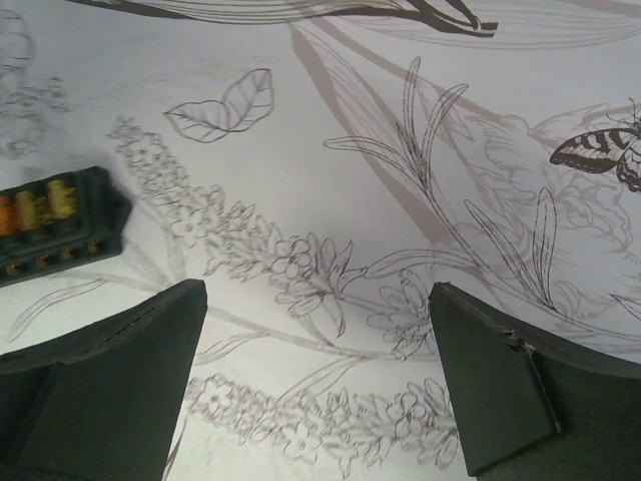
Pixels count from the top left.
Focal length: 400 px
In the gripper's forward direction, the gap from the tips to the flower-printed table cover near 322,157 measures 9.5 cm.
The lateral move that lines the hand up with the thin yellow fuse near 63,199 is 12.5 cm left.
Looking down the gripper's axis, the fingertips are behind the fuse box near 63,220 by 5.2 cm.
The arm's lateral step to align the jaws with the flower-printed table cover is 0.5 cm right.
With respect to the fingers, the fuse box is located on the left.
Only counting the approach direction, the thin yellow fuse near 63,199 is forward of the fingertip plane by 6.0 cm.
